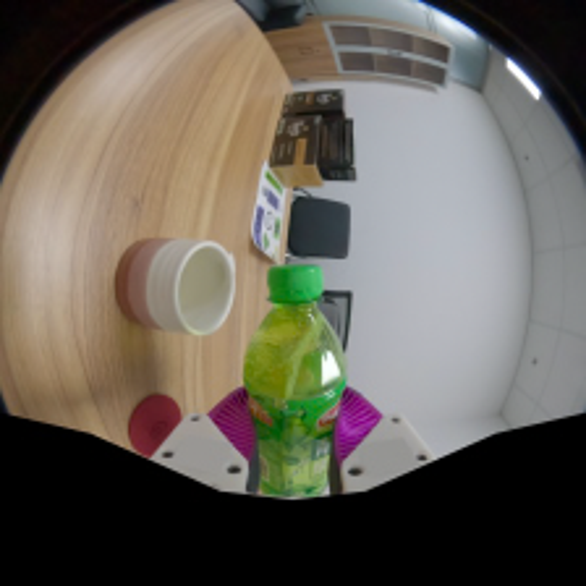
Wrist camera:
Distance of point (333, 213) from the lens? Measure in m. Leave out the unit.

1.31

Range to point (372, 108)? Measure in m. Leave out the unit.

1.33

Let me know whether point (286, 448) is farther from the camera than 0.2 m. (yes/no)

No.

how far away is point (315, 234) from the camera in this shot
Measure in m. Leave out the unit.

1.32

Taking depth into account, what's the distance between point (315, 234) and point (239, 111)? Measure in m. Leave out the unit.

1.07

